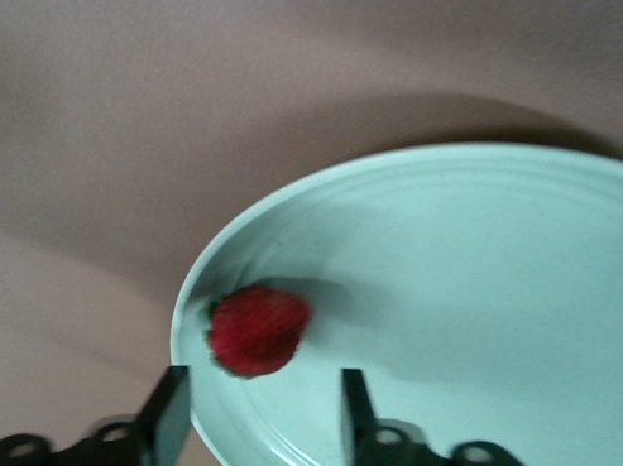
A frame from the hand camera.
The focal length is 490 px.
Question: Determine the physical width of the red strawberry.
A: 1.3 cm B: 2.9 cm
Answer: B

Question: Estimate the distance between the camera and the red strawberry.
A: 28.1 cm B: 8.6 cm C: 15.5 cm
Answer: C

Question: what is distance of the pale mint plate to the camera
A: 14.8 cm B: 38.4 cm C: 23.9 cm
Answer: A

